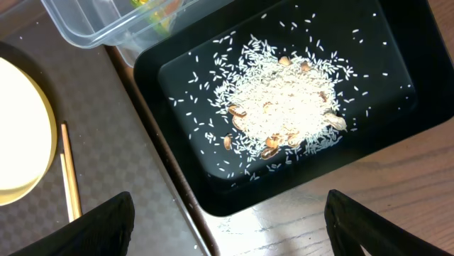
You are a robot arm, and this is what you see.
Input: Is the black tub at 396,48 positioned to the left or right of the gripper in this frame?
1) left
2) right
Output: 2
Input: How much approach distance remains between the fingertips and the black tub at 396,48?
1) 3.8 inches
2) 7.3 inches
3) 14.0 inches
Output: 2
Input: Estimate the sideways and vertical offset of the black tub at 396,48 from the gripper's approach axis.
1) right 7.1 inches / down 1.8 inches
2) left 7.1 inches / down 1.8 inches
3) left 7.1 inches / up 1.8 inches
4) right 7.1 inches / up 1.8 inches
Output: 4
